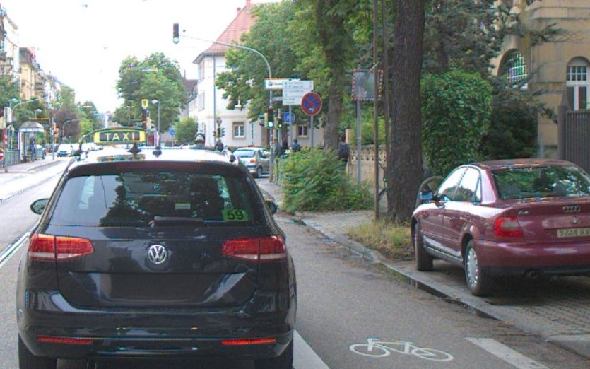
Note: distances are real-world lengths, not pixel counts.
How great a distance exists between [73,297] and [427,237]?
9.36 meters

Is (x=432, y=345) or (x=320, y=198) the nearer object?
(x=432, y=345)

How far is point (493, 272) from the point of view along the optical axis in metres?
12.8

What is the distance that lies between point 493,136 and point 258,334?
101ft

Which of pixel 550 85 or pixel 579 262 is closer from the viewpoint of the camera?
pixel 579 262

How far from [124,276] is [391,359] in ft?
9.08

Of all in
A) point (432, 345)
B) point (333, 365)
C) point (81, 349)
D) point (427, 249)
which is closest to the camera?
point (81, 349)

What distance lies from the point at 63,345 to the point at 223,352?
906mm

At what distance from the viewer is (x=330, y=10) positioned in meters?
26.3

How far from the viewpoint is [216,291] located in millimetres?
6470

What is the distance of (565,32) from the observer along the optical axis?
35851 mm

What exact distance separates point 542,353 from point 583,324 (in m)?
1.67

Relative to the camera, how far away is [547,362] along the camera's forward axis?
8.85 m

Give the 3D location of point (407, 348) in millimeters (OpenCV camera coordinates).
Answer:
(860, 1211, 9105)

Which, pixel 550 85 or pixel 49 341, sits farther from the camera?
pixel 550 85

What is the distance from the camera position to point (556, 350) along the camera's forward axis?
30.8ft

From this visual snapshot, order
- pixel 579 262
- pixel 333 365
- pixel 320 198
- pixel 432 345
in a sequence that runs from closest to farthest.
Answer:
pixel 333 365, pixel 432 345, pixel 579 262, pixel 320 198

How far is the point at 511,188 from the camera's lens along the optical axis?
13.2 meters

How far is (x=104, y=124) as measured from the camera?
7.35 m

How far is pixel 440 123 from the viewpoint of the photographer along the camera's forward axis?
30374 mm

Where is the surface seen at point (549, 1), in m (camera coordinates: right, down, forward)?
(7.70, -5.34, 35.77)

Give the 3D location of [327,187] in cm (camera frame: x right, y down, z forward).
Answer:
(78, 7, 2842)

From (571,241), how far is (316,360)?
15.8 ft
